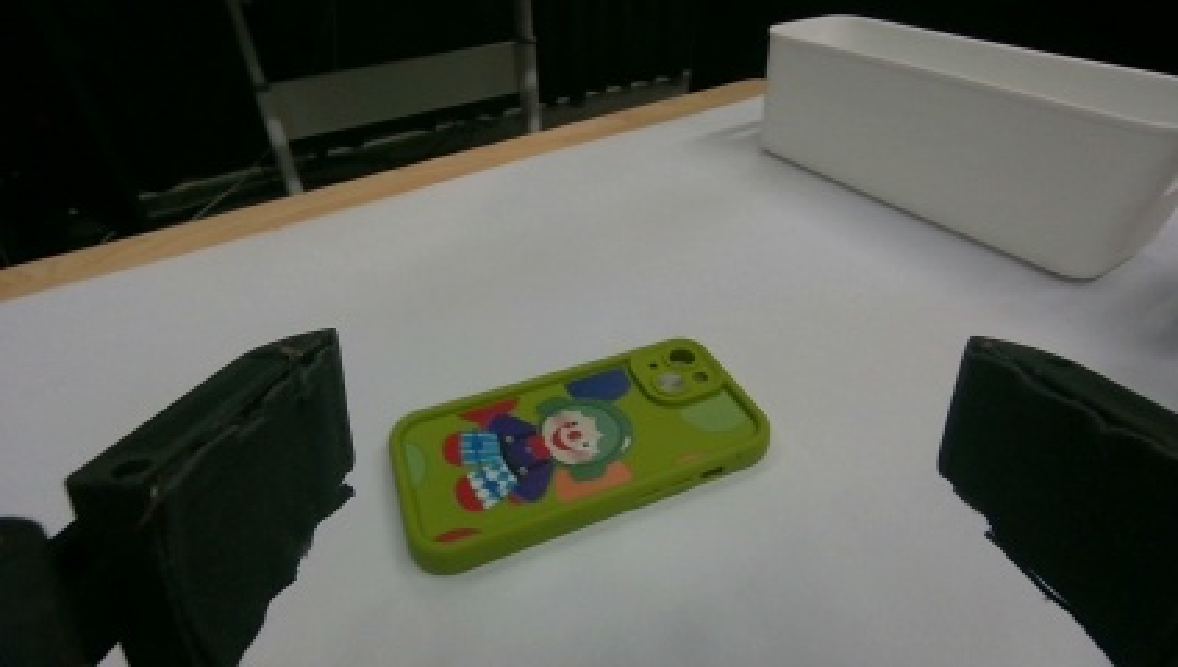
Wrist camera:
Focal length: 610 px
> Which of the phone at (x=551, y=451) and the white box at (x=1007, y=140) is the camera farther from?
white box
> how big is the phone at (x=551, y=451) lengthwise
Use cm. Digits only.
14.9
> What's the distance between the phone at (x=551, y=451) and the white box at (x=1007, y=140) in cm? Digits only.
31.9
